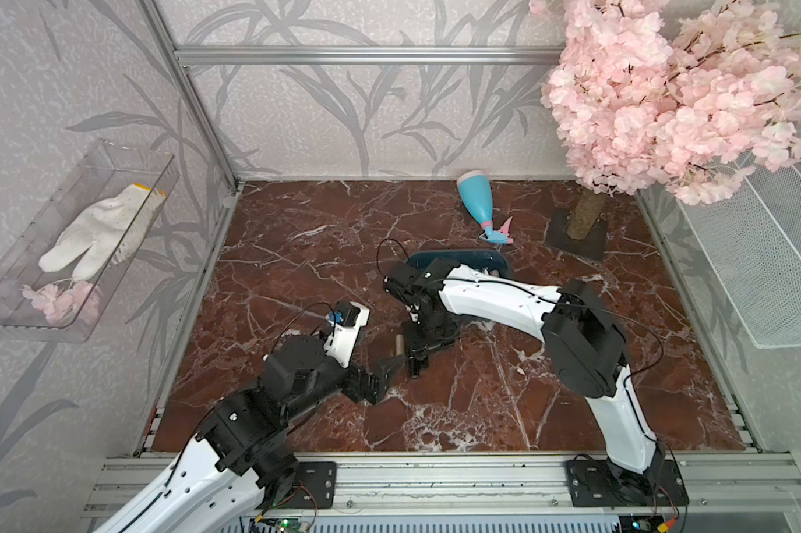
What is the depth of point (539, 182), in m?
1.231
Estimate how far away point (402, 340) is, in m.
0.914
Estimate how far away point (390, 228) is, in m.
1.123
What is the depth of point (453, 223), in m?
1.132
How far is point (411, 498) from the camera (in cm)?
74.0
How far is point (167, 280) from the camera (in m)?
0.975
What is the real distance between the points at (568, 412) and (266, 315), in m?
0.668
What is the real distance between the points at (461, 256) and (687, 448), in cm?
57.9
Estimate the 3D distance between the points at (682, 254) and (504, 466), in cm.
71.2
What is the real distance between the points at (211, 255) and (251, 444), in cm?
72.1
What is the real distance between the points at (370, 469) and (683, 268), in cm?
88.8
